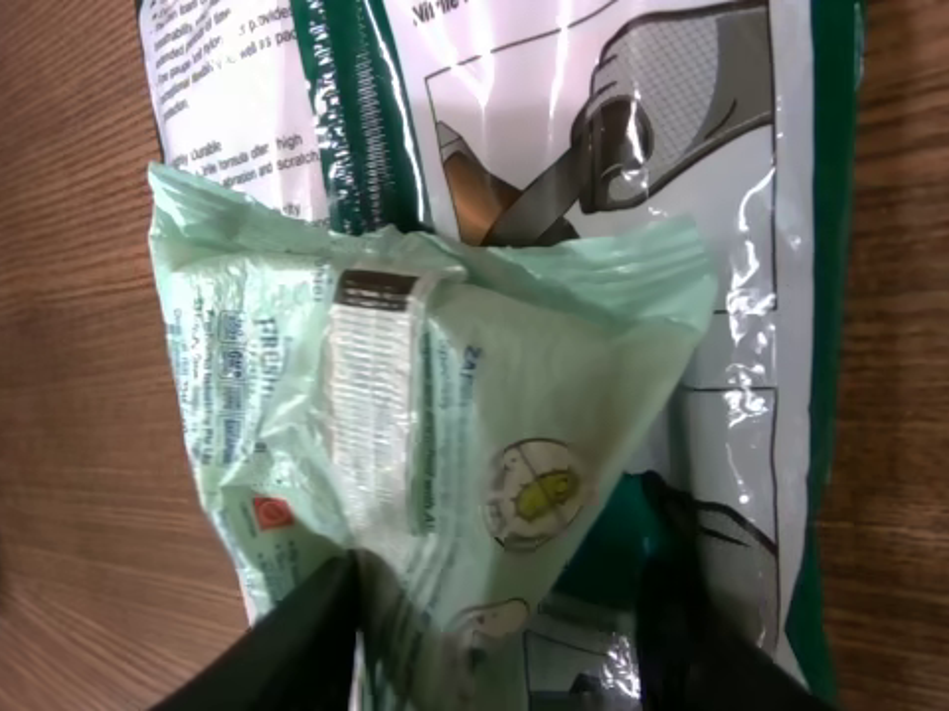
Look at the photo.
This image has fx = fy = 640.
[request] Could you work out how far sideways the hand must move to line up with the pale green tissue pack, in inches? Answer in JSON. Positive means right.
[reply] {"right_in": -0.3}
[request] End effector frame, image vertical: up or down toward the pale green tissue pack? Answer in JSON.
[reply] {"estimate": "up"}
